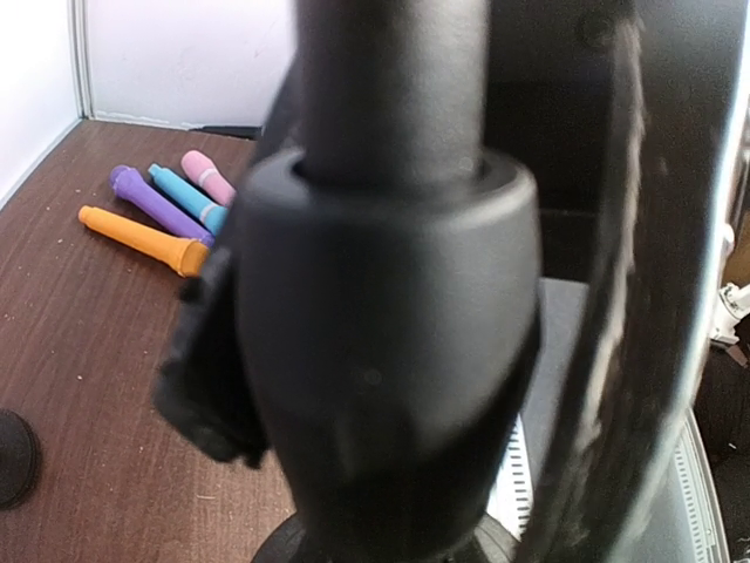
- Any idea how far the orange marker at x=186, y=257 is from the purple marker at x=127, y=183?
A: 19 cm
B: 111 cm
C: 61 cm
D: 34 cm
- A
